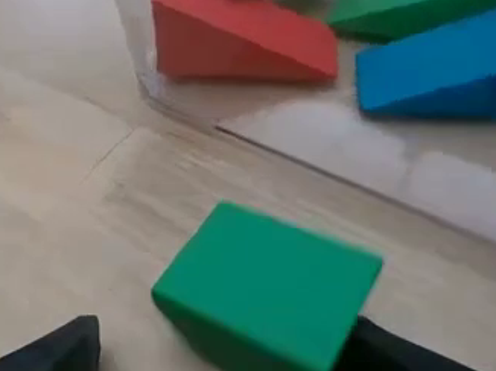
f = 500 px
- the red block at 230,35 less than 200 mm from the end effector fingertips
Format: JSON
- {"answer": true}
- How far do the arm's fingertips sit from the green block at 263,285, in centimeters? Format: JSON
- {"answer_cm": 2.3}
